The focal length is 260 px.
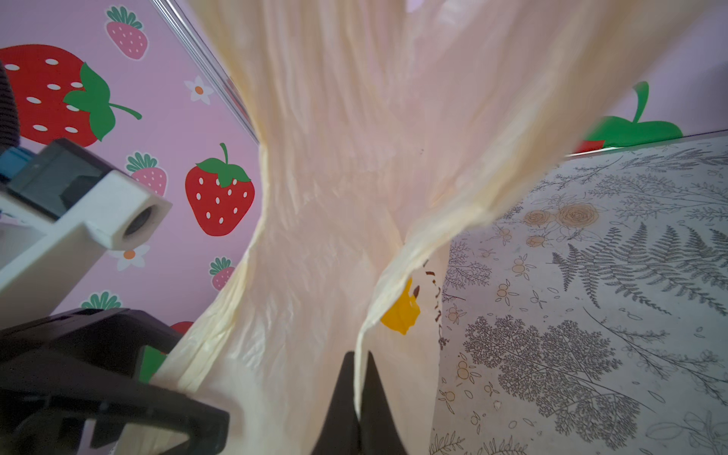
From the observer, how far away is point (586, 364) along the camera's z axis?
0.216 metres

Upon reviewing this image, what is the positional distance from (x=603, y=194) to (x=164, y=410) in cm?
45.1

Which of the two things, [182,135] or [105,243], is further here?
[182,135]

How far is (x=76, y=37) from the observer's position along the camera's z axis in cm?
48.8

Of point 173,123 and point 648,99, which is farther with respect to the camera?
point 173,123

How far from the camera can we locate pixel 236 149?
2.319 feet

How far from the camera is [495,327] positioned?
0.898 feet

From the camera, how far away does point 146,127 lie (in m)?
0.563

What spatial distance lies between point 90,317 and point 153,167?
0.558m

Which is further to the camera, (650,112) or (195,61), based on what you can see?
(195,61)

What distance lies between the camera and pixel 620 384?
0.199m

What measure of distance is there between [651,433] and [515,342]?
0.094 meters

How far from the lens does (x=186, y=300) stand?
1.984 feet

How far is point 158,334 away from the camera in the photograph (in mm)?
151

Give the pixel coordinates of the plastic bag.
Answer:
(334, 197)

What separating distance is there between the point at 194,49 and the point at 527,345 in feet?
2.787

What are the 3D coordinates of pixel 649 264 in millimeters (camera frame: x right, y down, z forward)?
(278, 38, 244)

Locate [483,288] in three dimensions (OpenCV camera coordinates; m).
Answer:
(0.151, 0.076, 0.311)
